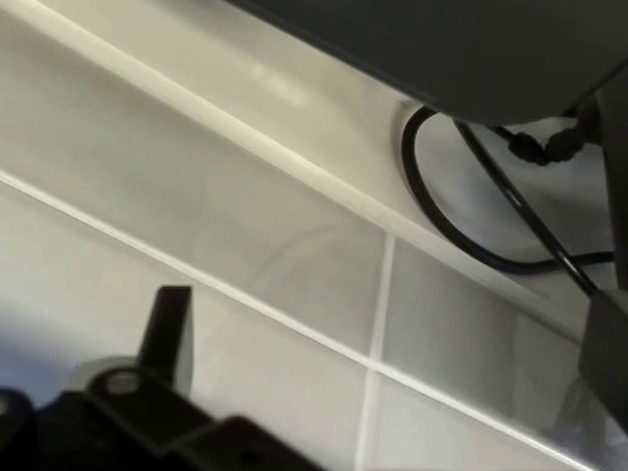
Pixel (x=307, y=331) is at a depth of 40.7 cm.
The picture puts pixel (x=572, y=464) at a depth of 48.0 cm.
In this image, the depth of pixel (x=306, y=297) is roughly 41.6 cm.
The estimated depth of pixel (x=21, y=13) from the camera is 38.2 cm.
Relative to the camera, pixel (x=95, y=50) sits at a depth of 40.1 cm.
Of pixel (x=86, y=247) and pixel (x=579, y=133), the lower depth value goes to pixel (x=86, y=247).
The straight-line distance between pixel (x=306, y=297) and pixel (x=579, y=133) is 20.2 cm.
